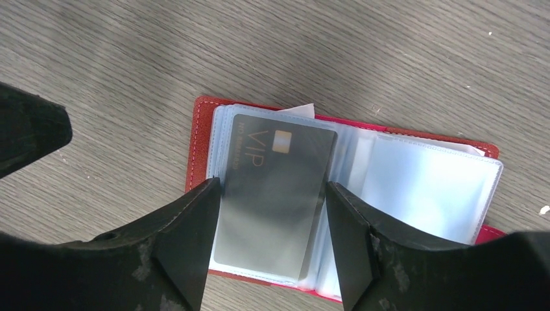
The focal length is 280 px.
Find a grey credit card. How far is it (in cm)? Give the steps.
Location: (279, 159)
Edge pixels: (258, 271), (286, 122)
Apparent size = sqrt((286 - 258)**2 + (271 - 122)**2) = 152 px
Actual size ~ 8.5 cm
Distance from the camera = focal length * actual size / apparent size = 280 * 8.5 / 152 = 15.7 cm
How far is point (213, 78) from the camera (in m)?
0.15
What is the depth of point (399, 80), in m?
0.14
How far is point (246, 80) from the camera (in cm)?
14.9
